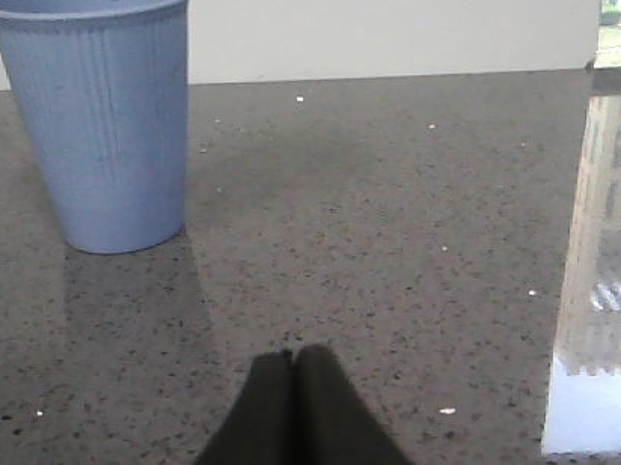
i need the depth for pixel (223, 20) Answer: 54.1 cm
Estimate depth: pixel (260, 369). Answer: 10.2 cm
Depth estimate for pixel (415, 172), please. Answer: 40.1 cm
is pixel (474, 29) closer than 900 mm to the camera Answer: yes
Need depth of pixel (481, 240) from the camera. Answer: 32.9 cm
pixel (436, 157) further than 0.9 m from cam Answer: no
